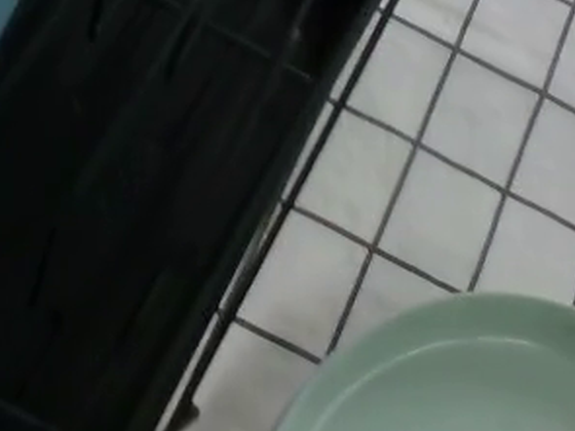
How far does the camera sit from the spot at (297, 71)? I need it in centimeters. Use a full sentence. The range from the camera to the spot at (297, 71) is 43.0 cm.
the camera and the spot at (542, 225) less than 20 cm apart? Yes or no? no
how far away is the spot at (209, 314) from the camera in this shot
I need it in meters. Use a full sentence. Measured from the camera, the spot at (209, 314) is 0.395 m away.
